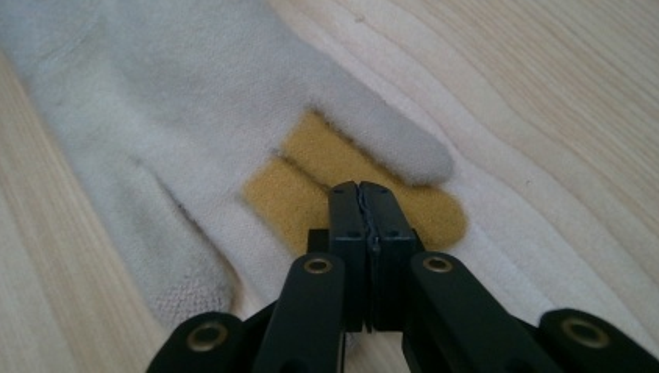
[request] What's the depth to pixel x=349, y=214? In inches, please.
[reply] 3.4 in.
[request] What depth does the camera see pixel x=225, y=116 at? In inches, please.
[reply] 4.0 in.
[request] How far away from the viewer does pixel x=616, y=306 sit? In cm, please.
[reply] 10.6 cm.
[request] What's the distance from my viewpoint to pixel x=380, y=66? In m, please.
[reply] 0.131 m.
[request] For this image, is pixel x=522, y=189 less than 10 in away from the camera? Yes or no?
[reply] Yes.
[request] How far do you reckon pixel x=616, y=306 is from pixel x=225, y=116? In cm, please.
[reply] 13.5 cm.
